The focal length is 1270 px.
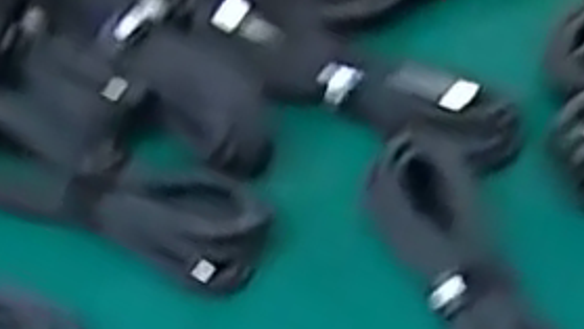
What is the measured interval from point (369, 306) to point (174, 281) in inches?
2.33

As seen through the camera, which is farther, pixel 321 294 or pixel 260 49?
pixel 260 49

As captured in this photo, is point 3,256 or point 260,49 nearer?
point 3,256

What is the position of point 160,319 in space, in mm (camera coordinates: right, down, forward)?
(-39, 46, 378)

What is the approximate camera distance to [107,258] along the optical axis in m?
0.39

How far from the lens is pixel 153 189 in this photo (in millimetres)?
393

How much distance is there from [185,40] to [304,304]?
10.0 cm

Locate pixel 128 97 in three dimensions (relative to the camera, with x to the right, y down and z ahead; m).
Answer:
(-0.051, -0.021, 0.401)

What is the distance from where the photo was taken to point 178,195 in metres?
0.39

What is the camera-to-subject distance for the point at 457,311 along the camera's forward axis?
368 millimetres

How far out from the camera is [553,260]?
40.7 cm

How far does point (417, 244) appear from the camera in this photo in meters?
0.39

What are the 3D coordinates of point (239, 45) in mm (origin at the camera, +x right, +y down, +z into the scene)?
(-17, -39, 426)

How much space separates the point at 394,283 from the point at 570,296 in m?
0.06

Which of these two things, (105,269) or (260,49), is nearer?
(105,269)

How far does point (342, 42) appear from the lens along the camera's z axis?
1.416 ft

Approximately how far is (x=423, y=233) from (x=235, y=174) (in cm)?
6.1

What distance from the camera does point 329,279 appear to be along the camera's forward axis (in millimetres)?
385

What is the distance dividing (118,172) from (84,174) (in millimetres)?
10

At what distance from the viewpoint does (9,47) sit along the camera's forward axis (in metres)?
0.42
